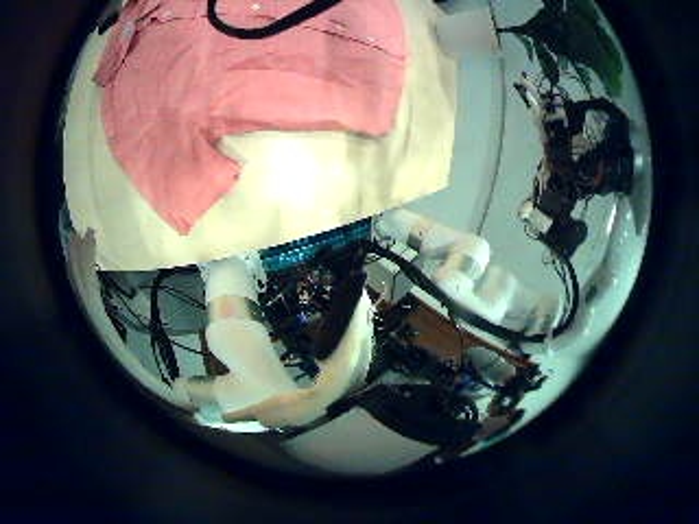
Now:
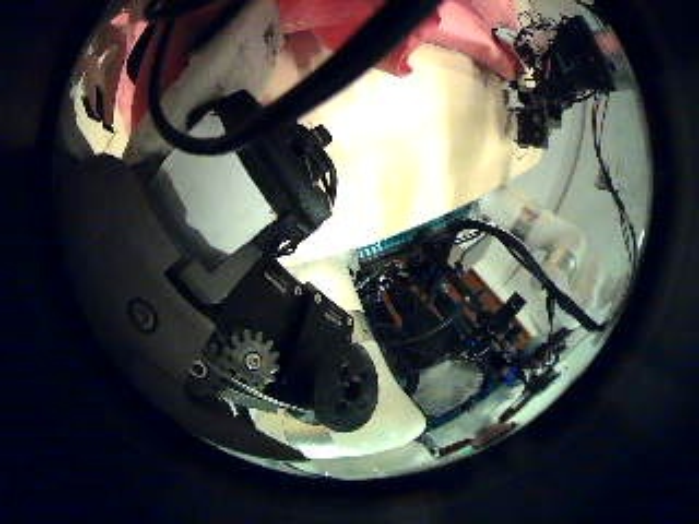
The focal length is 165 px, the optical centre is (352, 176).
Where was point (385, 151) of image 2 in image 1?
[265, 178]
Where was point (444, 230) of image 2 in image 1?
[343, 249]
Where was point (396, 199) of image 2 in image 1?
[279, 213]
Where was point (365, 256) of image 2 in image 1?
[273, 270]
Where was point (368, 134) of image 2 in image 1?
[252, 166]
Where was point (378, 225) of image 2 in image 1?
[269, 234]
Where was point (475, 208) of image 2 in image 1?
[375, 229]
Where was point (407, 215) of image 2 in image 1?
[292, 227]
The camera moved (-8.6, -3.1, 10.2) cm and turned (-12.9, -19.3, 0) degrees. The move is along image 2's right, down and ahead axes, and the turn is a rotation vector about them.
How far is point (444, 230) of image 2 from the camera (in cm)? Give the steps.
Match in image 1: (343, 249)
Lens distortion: too large to triangulate
Estimated depth ≈ 37.2 cm
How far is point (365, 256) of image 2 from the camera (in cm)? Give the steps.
Match in image 1: (273, 270)
Lens distortion: too large to triangulate
Estimated depth ≈ 31.3 cm
